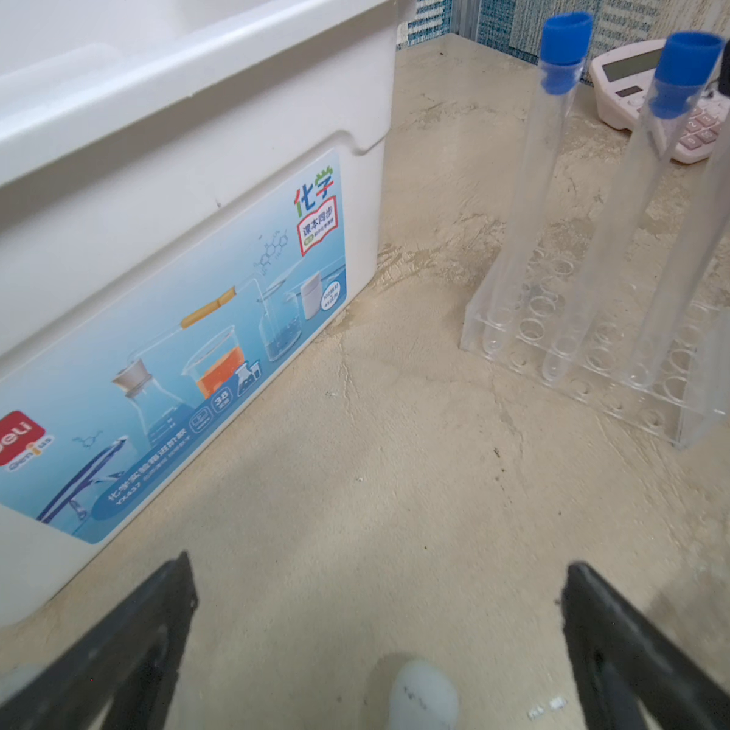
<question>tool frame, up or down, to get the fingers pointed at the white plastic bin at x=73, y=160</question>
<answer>Up</answer>
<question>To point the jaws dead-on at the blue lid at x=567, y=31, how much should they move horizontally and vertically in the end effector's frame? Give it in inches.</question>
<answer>Right 2.6 inches, then up 4.6 inches</answer>
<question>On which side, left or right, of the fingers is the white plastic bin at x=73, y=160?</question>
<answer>Left</answer>
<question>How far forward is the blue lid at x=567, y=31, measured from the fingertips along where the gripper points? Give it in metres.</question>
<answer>0.102 metres</answer>
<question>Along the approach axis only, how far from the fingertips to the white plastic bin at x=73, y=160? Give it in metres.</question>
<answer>0.054 metres</answer>
